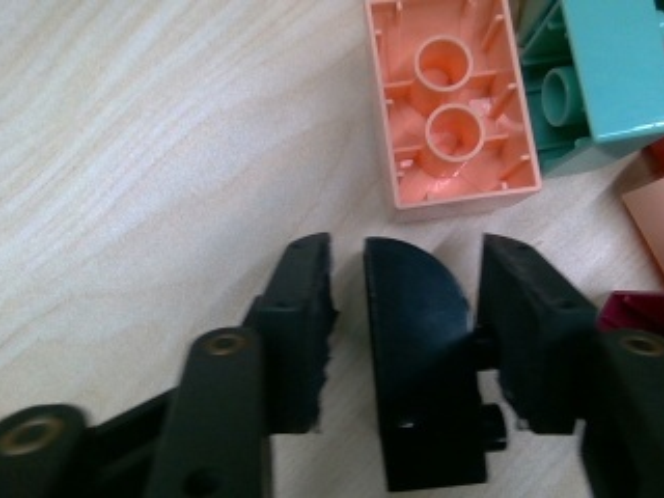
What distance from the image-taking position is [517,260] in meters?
0.08

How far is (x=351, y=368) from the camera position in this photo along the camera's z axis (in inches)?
4.53

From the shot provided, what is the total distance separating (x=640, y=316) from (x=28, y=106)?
0.544ft

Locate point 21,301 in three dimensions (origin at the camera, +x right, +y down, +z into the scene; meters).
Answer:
(-0.080, 0.014, 0.123)

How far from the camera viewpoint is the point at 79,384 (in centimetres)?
12.0

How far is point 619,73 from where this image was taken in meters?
0.09

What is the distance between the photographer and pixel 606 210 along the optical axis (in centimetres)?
11.4

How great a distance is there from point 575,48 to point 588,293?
0.06m

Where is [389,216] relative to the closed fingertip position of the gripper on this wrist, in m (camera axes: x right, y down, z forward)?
(-0.004, -0.016, 0.006)

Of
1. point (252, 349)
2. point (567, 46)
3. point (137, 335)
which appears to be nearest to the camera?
point (252, 349)

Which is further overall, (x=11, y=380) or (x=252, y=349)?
(x=11, y=380)

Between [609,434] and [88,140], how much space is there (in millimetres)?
135

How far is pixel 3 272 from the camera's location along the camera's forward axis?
12.4 centimetres

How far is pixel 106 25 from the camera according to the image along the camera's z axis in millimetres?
129

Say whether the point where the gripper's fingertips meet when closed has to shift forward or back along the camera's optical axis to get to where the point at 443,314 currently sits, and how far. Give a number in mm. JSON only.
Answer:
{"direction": "back", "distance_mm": 27}

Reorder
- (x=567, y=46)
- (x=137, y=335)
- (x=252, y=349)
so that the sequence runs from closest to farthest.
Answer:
(x=252, y=349) → (x=567, y=46) → (x=137, y=335)

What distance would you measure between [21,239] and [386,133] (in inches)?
3.94

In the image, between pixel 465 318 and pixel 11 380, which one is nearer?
pixel 465 318

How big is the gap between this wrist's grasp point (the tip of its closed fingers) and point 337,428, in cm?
4.2

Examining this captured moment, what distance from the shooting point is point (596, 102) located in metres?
0.09

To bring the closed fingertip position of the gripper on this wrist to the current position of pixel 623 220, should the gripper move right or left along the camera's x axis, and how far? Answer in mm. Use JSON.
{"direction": "right", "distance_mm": 58}

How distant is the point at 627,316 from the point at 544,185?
0.04 metres

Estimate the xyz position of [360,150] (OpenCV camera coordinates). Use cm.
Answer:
(0.8, -2.6, 12.0)

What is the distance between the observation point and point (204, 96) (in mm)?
125

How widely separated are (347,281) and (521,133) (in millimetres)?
55

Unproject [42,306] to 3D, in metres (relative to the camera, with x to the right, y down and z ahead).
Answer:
(-0.075, 0.015, 0.123)
